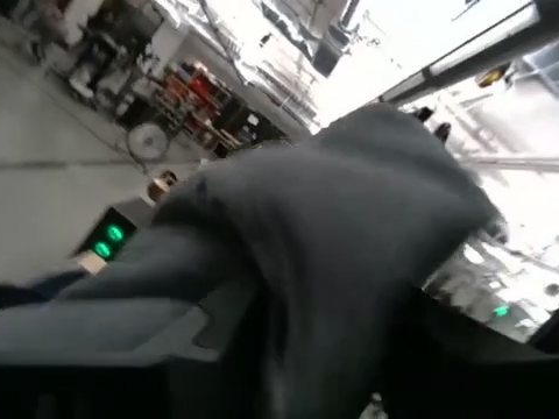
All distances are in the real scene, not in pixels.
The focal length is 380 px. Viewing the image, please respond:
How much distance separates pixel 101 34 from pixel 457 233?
6.122m

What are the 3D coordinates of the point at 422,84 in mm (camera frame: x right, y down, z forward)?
(1139, -999, 2996)

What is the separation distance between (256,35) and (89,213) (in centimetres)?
351.3

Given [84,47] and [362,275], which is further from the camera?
[84,47]

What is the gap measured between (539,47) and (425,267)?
2159 millimetres

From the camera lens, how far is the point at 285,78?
543.9 centimetres

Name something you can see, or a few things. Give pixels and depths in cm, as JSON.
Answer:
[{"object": "grey cloth", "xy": [352, 221], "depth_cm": 8.3}]

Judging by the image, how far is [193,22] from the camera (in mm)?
5213

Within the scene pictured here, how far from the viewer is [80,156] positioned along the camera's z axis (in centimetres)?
394.2

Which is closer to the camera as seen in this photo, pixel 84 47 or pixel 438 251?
pixel 438 251

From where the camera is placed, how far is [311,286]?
0.079 metres

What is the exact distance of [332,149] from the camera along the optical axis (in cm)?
10.0

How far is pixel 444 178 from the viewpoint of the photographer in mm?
94

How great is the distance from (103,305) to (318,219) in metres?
0.050

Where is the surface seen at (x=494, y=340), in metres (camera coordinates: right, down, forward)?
(0.036, 0.022, 0.062)

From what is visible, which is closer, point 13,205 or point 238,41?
point 13,205

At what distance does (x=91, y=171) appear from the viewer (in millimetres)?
3821

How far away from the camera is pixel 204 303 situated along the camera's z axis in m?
0.075
